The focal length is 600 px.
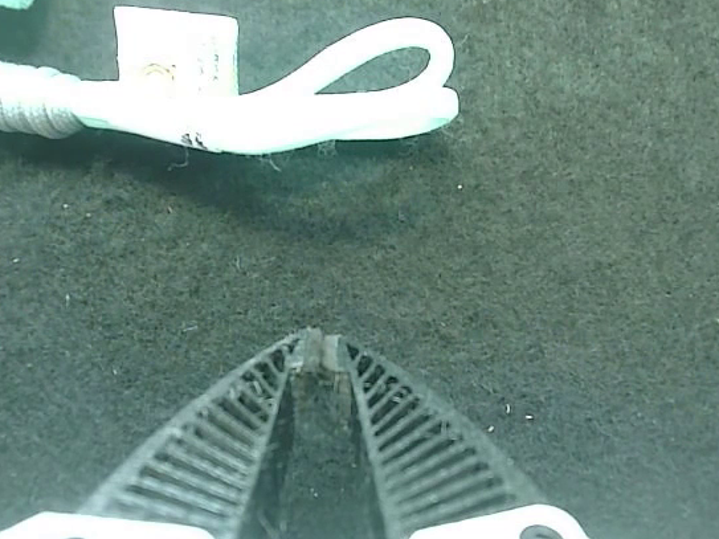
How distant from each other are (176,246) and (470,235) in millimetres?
80

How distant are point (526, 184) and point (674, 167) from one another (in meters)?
0.037

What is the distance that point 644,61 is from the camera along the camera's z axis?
16.1cm

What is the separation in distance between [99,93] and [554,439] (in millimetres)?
144

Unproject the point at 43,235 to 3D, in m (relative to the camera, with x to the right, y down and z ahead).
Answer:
(-0.089, -0.010, 0.168)

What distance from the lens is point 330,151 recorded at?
0.165 metres

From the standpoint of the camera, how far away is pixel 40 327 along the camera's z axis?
6.47 inches

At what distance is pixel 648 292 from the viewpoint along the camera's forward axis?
15.3 cm

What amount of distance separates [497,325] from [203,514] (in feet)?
0.303

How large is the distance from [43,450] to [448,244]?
4.74 inches

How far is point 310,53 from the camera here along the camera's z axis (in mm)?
169

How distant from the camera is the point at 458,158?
0.530 feet

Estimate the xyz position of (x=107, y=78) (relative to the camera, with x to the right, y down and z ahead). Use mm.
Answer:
(-73, -55, 173)

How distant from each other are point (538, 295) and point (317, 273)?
58mm

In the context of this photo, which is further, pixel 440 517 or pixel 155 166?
pixel 155 166

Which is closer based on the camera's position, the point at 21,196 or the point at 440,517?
the point at 440,517

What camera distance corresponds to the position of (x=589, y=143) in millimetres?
159

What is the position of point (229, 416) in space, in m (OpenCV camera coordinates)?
(-0.022, 0.025, 0.104)

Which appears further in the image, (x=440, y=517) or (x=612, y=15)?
(x=612, y=15)

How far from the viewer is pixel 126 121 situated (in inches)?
5.98

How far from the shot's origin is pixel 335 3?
171 mm
